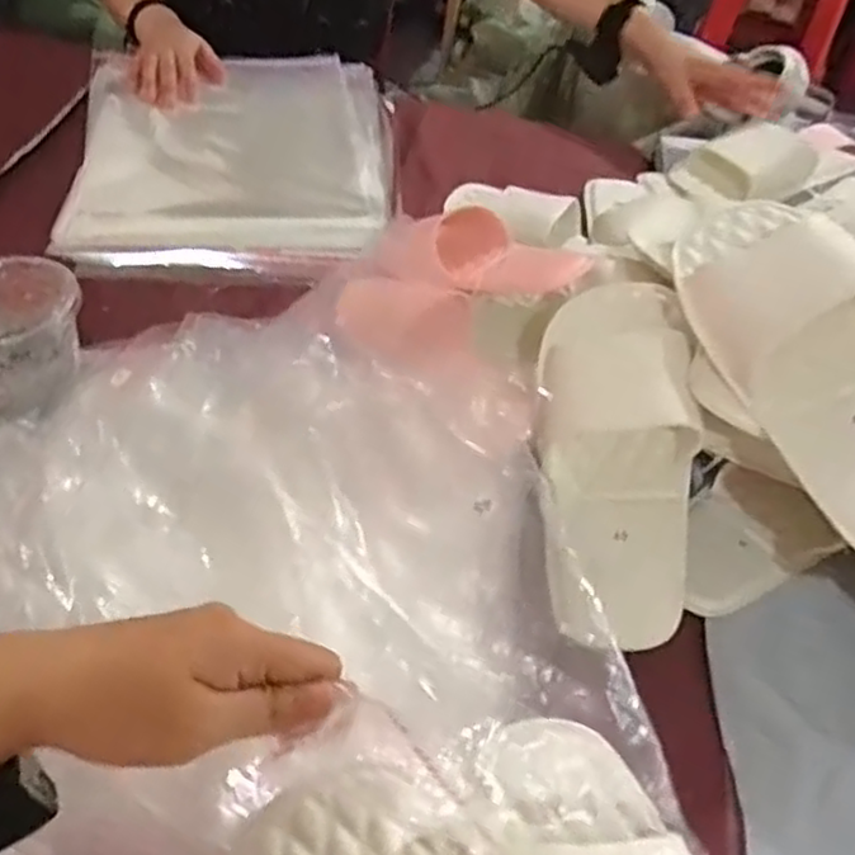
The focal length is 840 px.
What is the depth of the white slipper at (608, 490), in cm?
59.3
